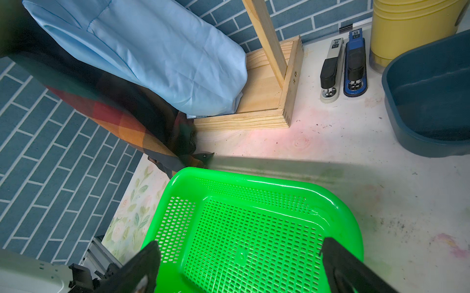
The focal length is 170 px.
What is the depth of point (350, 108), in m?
0.344
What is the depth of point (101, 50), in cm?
28.1
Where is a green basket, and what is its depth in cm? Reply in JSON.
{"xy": [239, 230], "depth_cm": 35.4}
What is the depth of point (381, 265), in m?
0.231
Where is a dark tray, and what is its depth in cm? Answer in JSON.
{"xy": [426, 76], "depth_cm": 28.7}
